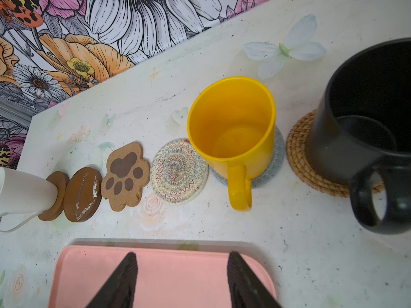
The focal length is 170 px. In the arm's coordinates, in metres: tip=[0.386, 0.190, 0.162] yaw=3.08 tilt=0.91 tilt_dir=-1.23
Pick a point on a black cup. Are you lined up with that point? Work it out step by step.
Black cup: at (377, 127)
Going straight down, the gripper lands at: (233, 242)
Gap right in the picture ~ 0.161 m
Gap up in the picture ~ 0.108 m
Picture right, in the arm's axes = (cos(yaw), sin(yaw)) = (cos(3.08), sin(3.08)) = (-0.998, 0.062)
Picture up, in the arm's axes = (-sin(yaw), cos(yaw)) = (-0.062, -0.998)
Move = gap right * picture right + gap up * picture up = 0.161 * (-0.998, 0.062) + 0.108 * (-0.062, -0.998) = (-0.167, -0.098) m
Target = tip + move = (0.386, 0.190) + (-0.167, -0.098) = (0.219, 0.092) m
Distance to move = sqrt((-0.167)**2 + (-0.098)**2) = 0.194 m
Lined up (within 0.02 m)? 0.194 >= 0.02, so no
